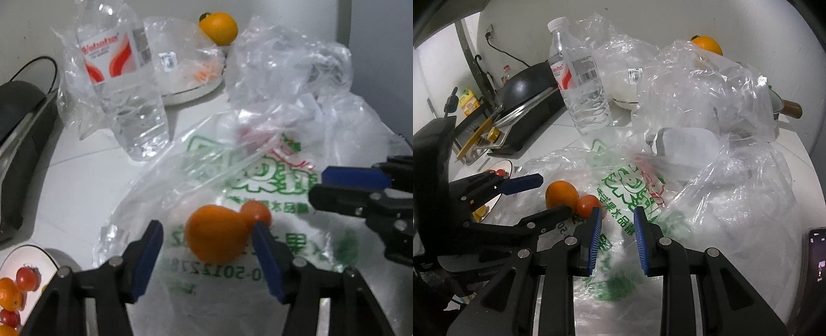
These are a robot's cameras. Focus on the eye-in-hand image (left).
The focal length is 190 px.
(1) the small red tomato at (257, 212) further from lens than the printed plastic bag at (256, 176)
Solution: nope
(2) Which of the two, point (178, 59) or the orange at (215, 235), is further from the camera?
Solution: point (178, 59)
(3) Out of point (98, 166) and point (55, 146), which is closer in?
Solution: point (98, 166)
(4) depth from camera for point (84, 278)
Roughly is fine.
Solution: approx. 6 centimeters
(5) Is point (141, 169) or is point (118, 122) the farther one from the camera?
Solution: point (141, 169)
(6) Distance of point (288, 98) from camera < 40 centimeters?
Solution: yep
